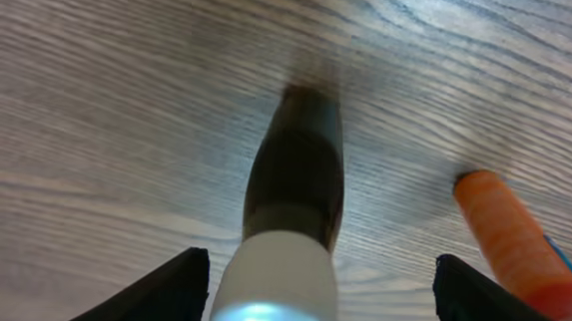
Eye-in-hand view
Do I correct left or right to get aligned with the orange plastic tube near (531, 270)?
That's right.

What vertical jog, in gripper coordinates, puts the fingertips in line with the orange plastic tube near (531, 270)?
The gripper should go 21mm down.

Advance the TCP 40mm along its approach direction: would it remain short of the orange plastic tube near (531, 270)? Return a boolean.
False

